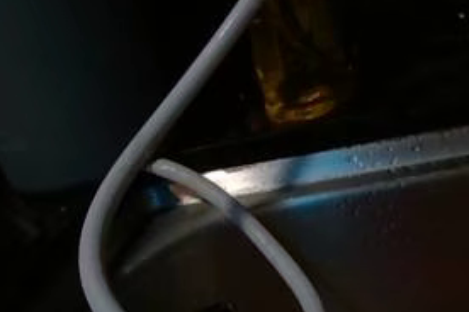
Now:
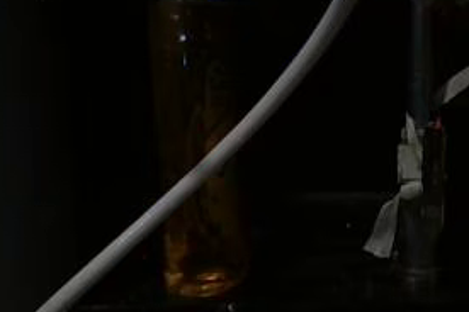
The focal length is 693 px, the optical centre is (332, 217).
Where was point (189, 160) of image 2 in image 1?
out of view
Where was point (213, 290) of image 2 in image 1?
[318, 110]
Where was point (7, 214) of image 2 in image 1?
[80, 56]
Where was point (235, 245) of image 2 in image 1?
[335, 56]
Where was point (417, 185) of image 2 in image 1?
out of view
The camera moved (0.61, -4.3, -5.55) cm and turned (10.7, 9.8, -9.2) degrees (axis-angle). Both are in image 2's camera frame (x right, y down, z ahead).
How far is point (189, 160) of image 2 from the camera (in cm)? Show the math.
In image 1: out of view, so can't triangulate
Depth by eye ~ 45.3 cm
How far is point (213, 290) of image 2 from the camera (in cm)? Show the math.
In image 1: (318, 110)
Lens distortion: small
Without the rotation = (318, 110) rotated by (-10.7, -9.8, 9.2) degrees = (206, 229)
Disparity in y = 229 - 290 = -61 px
Pixels from centre = 229 - 217 = 12 px
Depth = (focal length * move down - pixels from centre * move ahead) / disparity = (693 * (-4.3) - 12 * (-5.55)) / (-61) = (-2979.9 - (-66.6)) / (-61) = -2913.3 / (-61) = 47.8 cm
